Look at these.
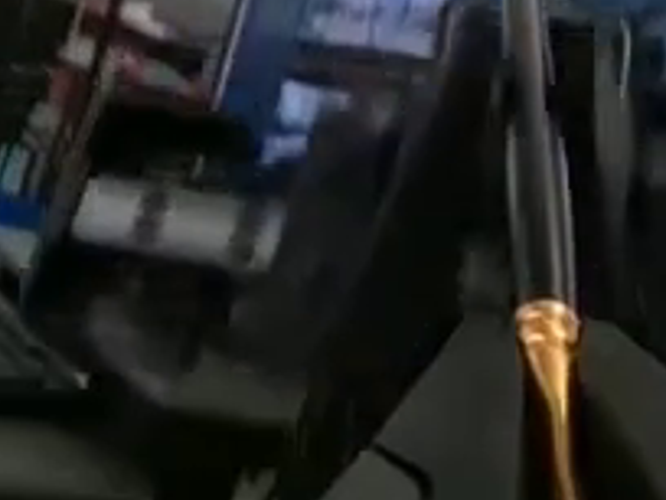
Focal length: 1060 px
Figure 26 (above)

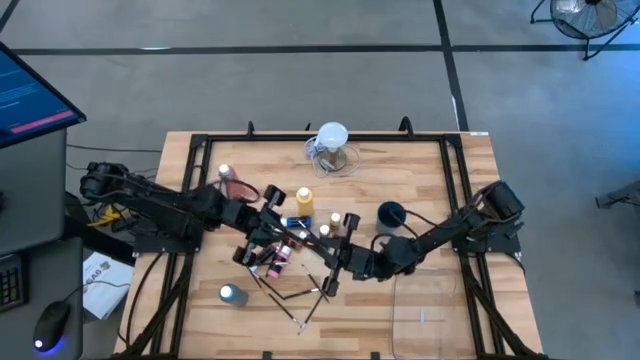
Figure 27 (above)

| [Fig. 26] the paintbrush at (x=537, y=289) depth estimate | 0.107 m. |
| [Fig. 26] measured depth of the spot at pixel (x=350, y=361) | 0.182 m. |
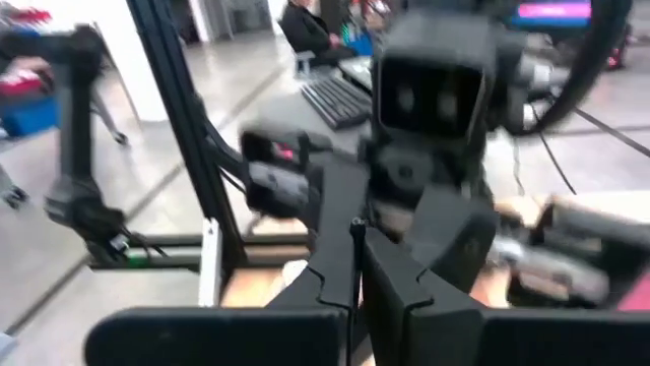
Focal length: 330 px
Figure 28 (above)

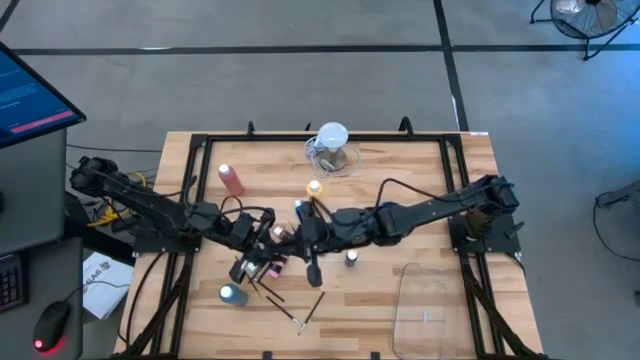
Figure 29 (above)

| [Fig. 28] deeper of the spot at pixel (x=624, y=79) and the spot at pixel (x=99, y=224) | The spot at pixel (x=624, y=79). |
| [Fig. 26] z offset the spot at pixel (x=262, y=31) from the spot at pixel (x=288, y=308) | 1.065 m. |
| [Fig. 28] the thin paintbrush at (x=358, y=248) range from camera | 0.091 m. |
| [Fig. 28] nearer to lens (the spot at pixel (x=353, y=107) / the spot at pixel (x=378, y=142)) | The spot at pixel (x=378, y=142). |
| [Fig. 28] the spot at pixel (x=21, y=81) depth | 3.222 m. |
